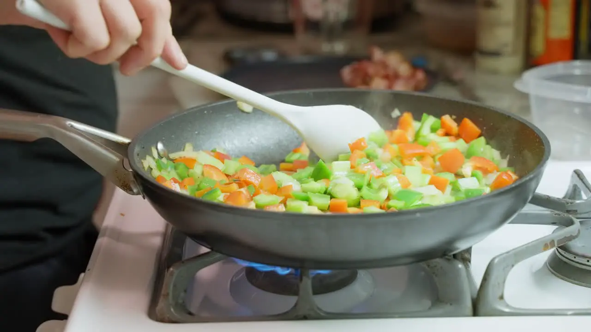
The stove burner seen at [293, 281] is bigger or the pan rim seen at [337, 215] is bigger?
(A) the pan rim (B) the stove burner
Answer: (A) the pan rim
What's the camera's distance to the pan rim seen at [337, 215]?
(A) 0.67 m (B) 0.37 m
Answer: (A) 0.67 m
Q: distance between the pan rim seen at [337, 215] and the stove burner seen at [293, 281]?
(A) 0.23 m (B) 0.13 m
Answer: (B) 0.13 m
